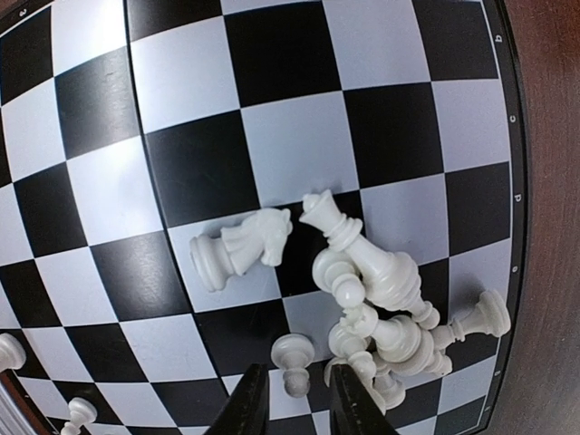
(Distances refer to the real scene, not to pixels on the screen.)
> Point x=140, y=143 is how far from point x=319, y=391?
Taking depth into account, point x=319, y=391 and point x=140, y=143 are 11.6 centimeters apart.
> Point x=319, y=391 vs point x=361, y=254: is the first one nearer the camera? Yes or no?
No.
> So how far away from us is point x=170, y=160 in this picture?
Point x=170, y=160 is at a depth of 8.9 centimeters.
> Give me the range from the camera to point x=396, y=13.
Looking through the camera, point x=396, y=13 is about 8.3 centimeters away.
> Tell me the distance from the viewpoint to point x=140, y=143.
The image puts point x=140, y=143 at a depth of 8.7 centimeters.
